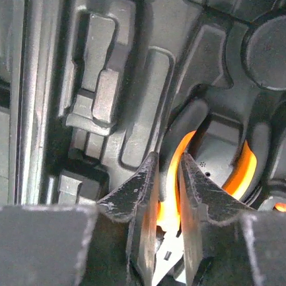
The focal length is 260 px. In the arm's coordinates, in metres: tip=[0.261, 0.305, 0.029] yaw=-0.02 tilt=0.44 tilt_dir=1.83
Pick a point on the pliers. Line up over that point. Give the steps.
Pliers: at (247, 166)
Going straight down, the gripper lands at: (169, 156)
Error right in the image ≈ 0.043 m
Error up in the image ≈ 0.001 m
Image right, in the arm's axes = (cos(yaw), sin(yaw)) = (cos(-0.02), sin(-0.02)) = (1.000, -0.020)
Image up, in the arm's axes = (-sin(yaw), cos(yaw)) = (0.020, 1.000)
Move = error right * image right + error up * image up = 0.043 * (1.000, -0.020) + 0.001 * (0.020, 1.000) = (0.043, 0.000) m
New position = tip + move = (0.261, 0.305) + (0.043, 0.000) = (0.304, 0.305) m
Length of the move = sqrt(0.043^2 + 0.000^2) = 0.043 m
Lined up to begin with (within 0.02 m)? 0.043 >= 0.02, so no
